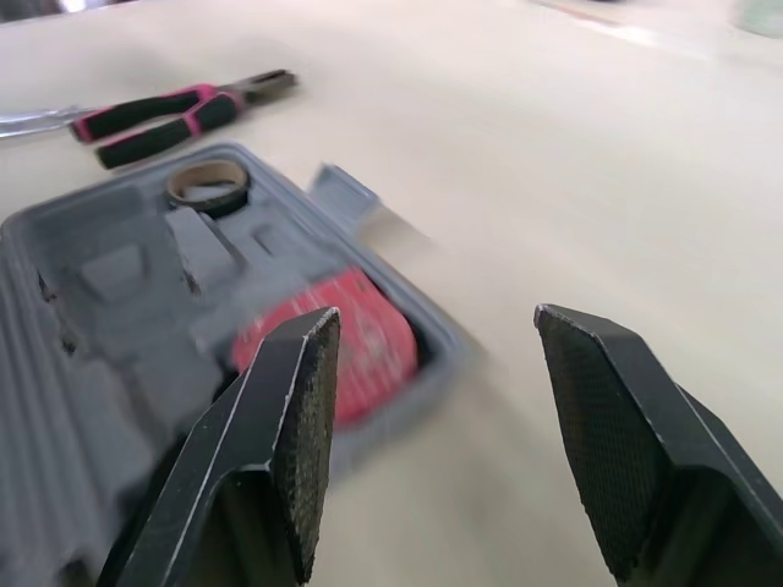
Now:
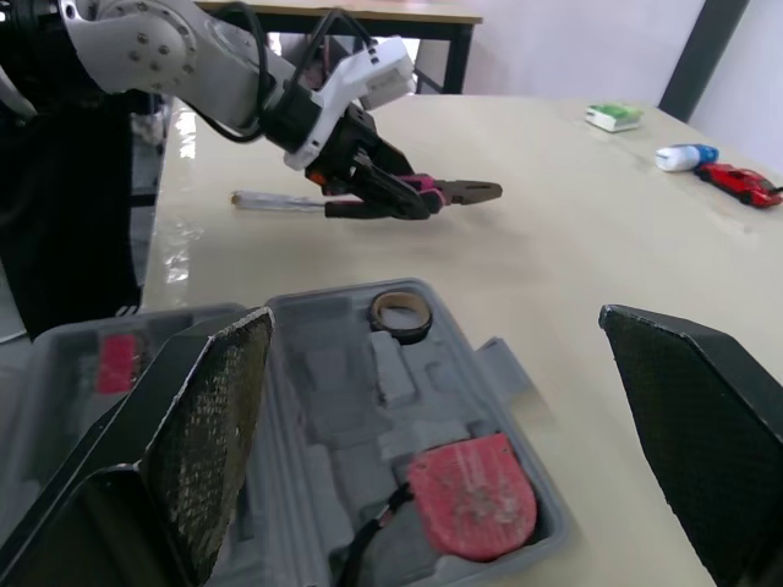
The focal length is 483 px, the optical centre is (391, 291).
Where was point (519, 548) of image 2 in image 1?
[398, 391]
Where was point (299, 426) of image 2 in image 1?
[61, 348]
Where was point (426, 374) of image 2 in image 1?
[254, 241]
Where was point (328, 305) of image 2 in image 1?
[107, 203]
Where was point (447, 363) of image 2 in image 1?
[277, 220]
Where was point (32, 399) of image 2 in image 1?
out of view
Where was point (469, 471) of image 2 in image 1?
hidden
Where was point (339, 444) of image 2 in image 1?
[132, 353]
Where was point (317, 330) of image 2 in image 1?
[95, 236]
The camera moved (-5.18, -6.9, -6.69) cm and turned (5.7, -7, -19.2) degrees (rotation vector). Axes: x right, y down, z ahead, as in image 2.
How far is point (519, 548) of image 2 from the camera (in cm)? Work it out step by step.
In image 1: (398, 391)
Lens distortion: small
With the camera's turn undone = (398, 391) rotated by (-5.7, 7, 19.2) degrees = (415, 449)
Disparity in x = 415 - 519 = -104 px
Pixels from centre = 415 - 391 = 24 px
Depth = (focal length * move right - pixels from centre * move ahead) / disparity = (483 * (-5.18) - 24 * (-6.69)) / (-104) = (-2501.94 - (-160.56)) / (-104) = -2341.38 / (-104) = 22.5 cm
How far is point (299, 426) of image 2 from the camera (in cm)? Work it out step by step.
In image 1: (61, 348)
Lens distortion: small
With the camera's turn undone = (61, 348) rotated by (-5.7, 7, 19.2) degrees = (131, 295)
Disparity in x = 131 - 299 = -168 px
Pixels from centre = 131 - 391 = -260 px
Depth = (focal length * move right - pixels from centre * move ahead) / disparity = (483 * (-5.18) - (-260) * (-6.69)) / (-168) = (-2501.94 - 1739.4) / (-168) = -4241.34 / (-168) = 25.2 cm
